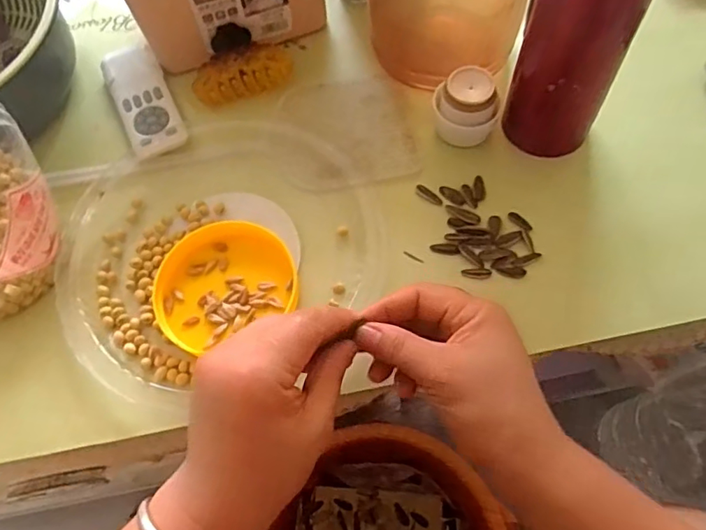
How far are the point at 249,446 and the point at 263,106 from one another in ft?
1.01

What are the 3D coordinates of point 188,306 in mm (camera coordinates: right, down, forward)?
(-117, 29, 380)

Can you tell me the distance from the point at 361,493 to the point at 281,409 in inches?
15.11

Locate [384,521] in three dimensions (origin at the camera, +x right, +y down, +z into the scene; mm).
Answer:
(34, 277, 578)

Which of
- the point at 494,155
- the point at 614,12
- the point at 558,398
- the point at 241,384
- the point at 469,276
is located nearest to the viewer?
the point at 241,384

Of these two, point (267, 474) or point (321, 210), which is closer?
point (267, 474)

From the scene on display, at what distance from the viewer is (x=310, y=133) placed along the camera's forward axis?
447mm

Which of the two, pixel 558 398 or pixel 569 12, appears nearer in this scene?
pixel 569 12

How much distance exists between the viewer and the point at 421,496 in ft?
1.92

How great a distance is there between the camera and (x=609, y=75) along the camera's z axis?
366mm

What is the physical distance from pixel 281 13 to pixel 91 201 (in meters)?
0.23

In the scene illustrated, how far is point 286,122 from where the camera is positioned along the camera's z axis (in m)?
0.46

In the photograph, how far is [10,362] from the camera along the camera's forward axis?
0.38 metres

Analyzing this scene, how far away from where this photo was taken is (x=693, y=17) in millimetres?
481

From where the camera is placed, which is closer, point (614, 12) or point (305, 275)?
point (614, 12)

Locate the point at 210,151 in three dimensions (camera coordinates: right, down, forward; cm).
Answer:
(-11.8, -9.4, 44.2)

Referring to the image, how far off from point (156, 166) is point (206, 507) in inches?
10.99

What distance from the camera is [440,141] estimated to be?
0.44m

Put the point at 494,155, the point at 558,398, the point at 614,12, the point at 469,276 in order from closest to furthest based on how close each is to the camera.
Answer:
the point at 614,12 → the point at 469,276 → the point at 494,155 → the point at 558,398

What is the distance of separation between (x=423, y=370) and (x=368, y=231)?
0.441 ft

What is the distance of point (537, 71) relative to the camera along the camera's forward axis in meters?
0.38

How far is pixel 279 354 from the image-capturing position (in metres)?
0.25

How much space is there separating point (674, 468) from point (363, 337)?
638 millimetres
